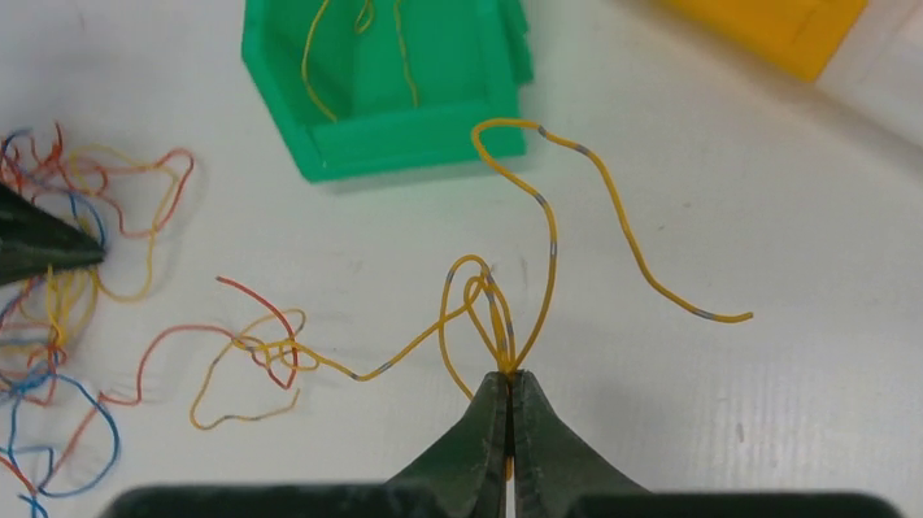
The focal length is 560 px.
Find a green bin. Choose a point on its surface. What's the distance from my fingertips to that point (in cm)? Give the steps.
Where the fingertips would meet: at (505, 376), depth ≈ 14.9 cm
Green bin: at (395, 138), depth ≈ 27.5 cm
Ahead = object depth - fingertip depth = 27.5 - 14.9 = 12.6 cm
Right of the fingertips ≈ -5.5 cm
Down from the fingertips ≈ -10.2 cm
Straight-line distance = √(ahead² + right² + down²) = √(12.6² + (-5.5)² + (-10.2)²) = 17.1 cm
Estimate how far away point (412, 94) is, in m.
0.321
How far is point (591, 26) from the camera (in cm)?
30.1
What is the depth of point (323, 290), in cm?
31.6
